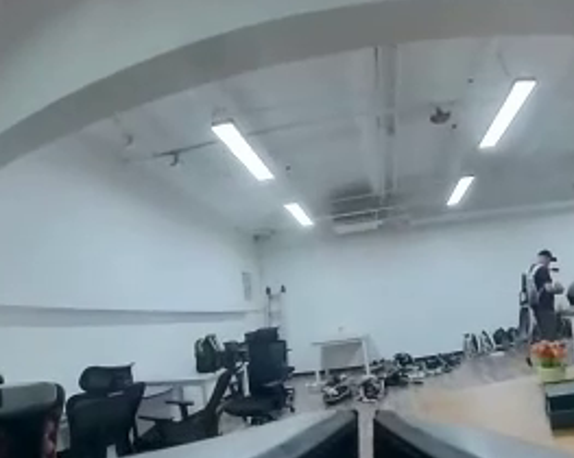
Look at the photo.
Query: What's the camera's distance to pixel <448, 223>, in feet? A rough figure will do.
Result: About 18 feet from the camera.
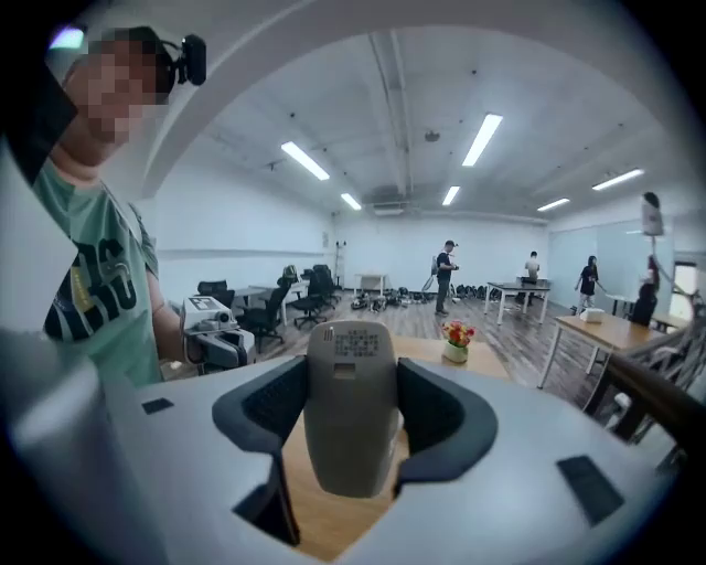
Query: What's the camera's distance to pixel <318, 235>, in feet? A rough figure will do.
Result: About 18 feet from the camera.
